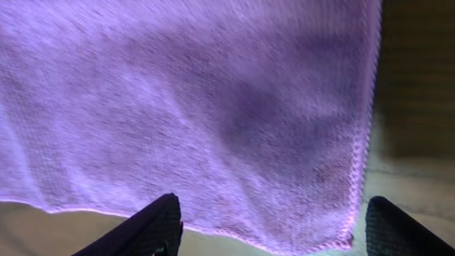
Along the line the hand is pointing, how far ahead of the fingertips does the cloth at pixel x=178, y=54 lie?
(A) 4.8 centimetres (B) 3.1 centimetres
(A)
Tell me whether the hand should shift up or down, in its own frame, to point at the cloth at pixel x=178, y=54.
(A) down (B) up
(B)
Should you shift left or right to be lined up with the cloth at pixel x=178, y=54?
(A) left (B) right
(A)
